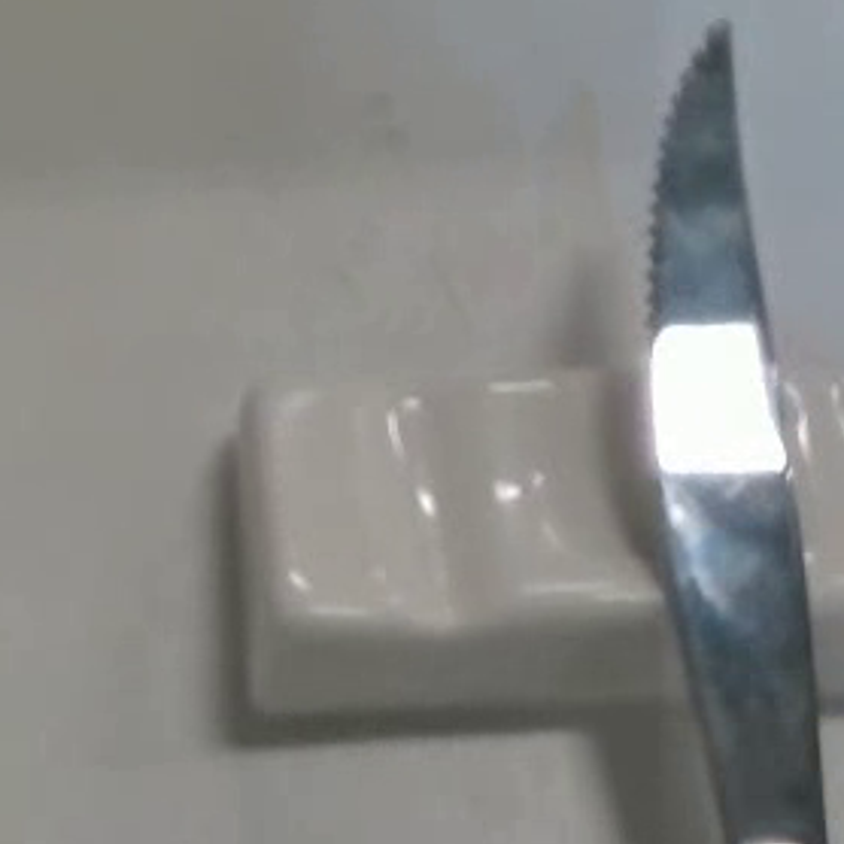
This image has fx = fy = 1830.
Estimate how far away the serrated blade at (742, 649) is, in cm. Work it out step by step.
True span ≈ 1.5 cm
Edges: (685, 656), (808, 642)
Span in the image = √((808 − 685)² + (656 − 642)²) = 124 px
Distance = focal length × true span / span in the image = 1830 × 1.5 / 124 = 22.1 cm
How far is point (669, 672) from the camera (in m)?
0.227
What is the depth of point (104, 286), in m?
0.257
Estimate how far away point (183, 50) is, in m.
0.278
